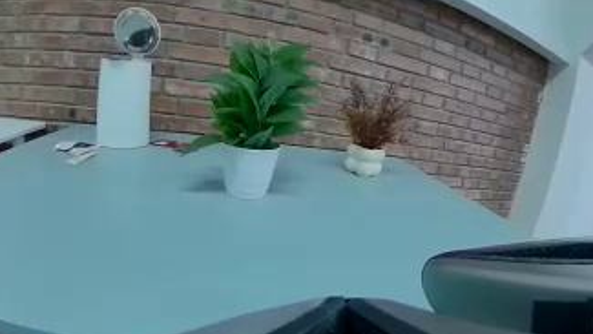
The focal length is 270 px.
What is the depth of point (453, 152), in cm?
119.9
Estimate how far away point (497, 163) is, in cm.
132.0
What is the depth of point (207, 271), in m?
0.27
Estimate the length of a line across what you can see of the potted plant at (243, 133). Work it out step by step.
Actual span ≈ 25.3 cm
Opposite edges: (226, 185), (275, 44)
Span in the image = sqrt((275 - 226)^2 + (185 - 44)^2) = 149 px
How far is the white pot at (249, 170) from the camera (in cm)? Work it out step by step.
Actual span ≈ 8.0 cm
Opposite edges: (226, 171), (273, 174)
Span in the image = sqrt((273 - 226)^2 + (174 - 171)^2) = 47 px
Distance = focal length * actual span / span in the image = 270 * 8.0 / 47 = 46.0 cm
